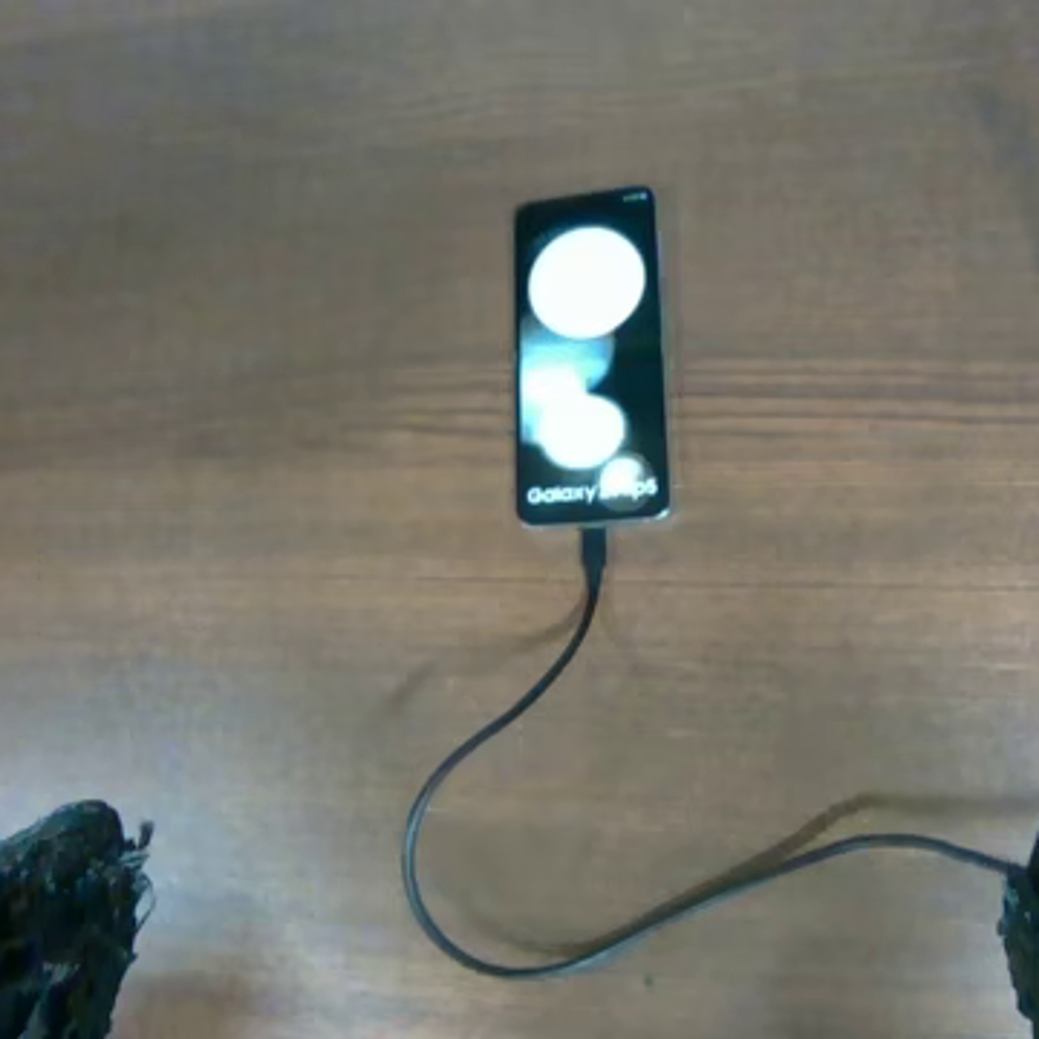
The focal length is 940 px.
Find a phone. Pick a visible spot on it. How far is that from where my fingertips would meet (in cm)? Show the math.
Where the fingertips would meet: at (581, 861), depth ≈ 9.5 cm
Phone: at (587, 264), depth ≈ 45.5 cm
Ahead = object depth − fingertip depth = 45.5 − 9.5 = 36.0 cm
Right of the fingertips ≈ 0.2 cm
Down from the fingertips ≈ -15.8 cm
Total distance = √(ahead² + right² + down²) = √(36.0² + 0.2² + (-15.8)²) = 39.3 cm
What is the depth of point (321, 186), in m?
0.507
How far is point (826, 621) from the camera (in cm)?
39.8
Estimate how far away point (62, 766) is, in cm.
45.8
